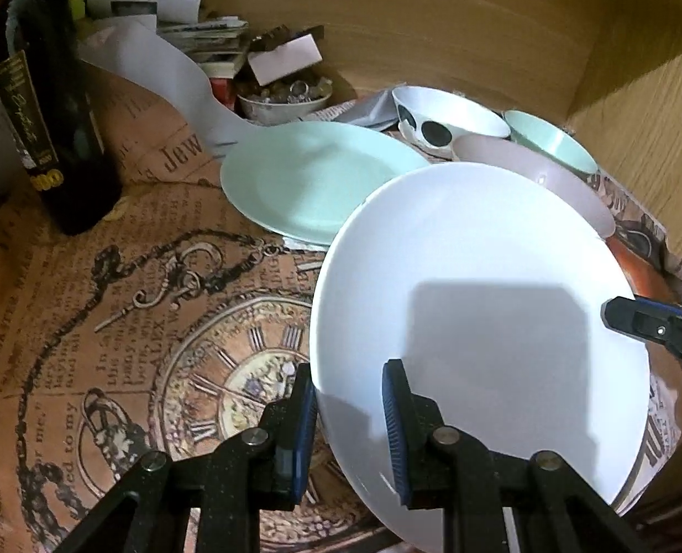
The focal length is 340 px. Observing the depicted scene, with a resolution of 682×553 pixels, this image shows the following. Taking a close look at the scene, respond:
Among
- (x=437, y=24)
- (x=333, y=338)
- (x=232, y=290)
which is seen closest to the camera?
(x=333, y=338)

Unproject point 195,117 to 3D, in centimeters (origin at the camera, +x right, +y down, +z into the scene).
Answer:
(-12.6, -13.7, 25.0)

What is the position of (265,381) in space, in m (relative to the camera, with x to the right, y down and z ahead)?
(-0.036, 0.049, 0.153)

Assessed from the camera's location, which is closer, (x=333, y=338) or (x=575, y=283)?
(x=333, y=338)

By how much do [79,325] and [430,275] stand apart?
0.197m

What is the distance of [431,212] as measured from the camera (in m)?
0.155

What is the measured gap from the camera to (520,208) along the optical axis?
0.543ft

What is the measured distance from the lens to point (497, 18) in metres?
0.317

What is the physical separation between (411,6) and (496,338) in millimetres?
392

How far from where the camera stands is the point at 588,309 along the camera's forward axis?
158 mm

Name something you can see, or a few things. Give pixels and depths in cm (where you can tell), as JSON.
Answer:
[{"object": "mint plate", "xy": [314, 176], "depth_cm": 27.8}, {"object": "large white plate", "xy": [479, 325], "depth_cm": 15.1}, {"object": "dark wine bottle", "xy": [48, 110]}]

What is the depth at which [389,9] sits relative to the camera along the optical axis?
0.311 metres

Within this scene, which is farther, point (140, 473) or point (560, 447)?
point (560, 447)

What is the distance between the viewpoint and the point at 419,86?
15.61 inches

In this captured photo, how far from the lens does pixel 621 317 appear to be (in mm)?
142

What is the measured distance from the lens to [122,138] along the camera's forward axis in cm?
21.8

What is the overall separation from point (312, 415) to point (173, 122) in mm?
247

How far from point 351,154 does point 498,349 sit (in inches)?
9.17
